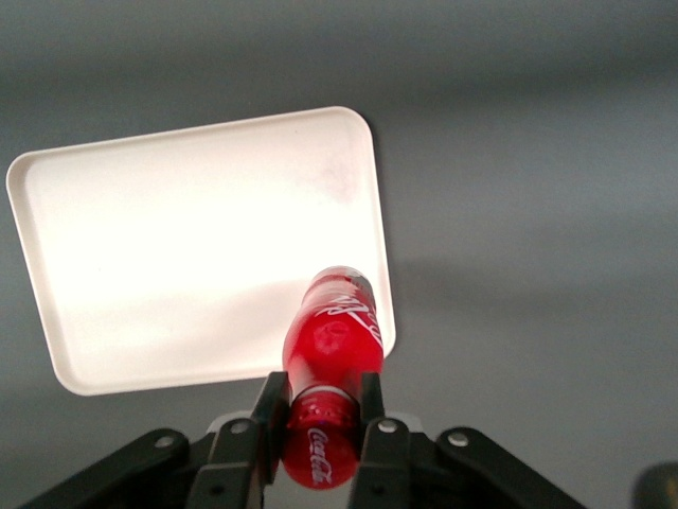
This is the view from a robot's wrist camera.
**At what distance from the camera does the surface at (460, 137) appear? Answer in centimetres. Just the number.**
40.4

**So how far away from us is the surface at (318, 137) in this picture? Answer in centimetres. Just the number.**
40.6

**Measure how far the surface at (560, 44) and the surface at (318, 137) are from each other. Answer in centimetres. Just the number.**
25.0

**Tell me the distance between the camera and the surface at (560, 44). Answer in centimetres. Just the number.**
38.9

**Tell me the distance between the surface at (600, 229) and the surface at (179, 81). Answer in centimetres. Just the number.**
45.1

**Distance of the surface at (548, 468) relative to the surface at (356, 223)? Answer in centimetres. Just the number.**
35.5

